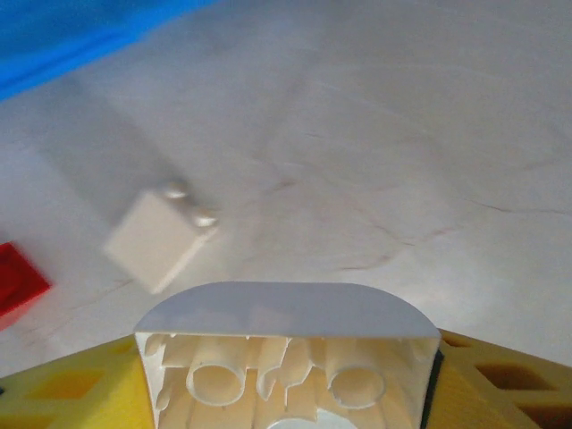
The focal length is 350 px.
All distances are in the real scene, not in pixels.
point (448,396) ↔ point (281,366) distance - 1.4 inches.
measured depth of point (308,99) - 5.6 inches.
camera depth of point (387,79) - 5.4 inches.
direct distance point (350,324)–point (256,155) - 3.7 inches.
